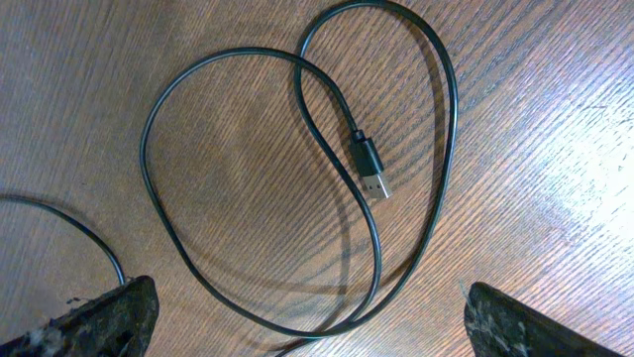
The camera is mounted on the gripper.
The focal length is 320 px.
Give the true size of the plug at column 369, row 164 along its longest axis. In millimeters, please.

It comes to about 36 millimeters.

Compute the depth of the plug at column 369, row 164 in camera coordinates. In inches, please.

6.1 inches or so.

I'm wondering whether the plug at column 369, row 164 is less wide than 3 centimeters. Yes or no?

yes

